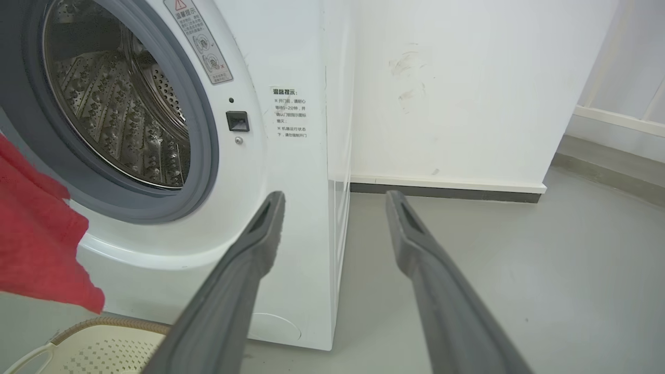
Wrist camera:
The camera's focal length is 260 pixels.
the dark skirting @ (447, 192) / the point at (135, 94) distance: 102.1 cm
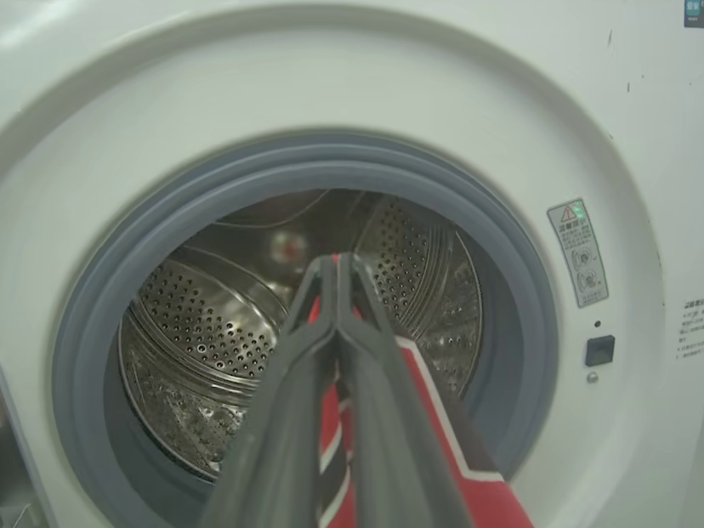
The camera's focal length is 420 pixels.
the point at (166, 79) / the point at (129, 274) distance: 10.9 cm
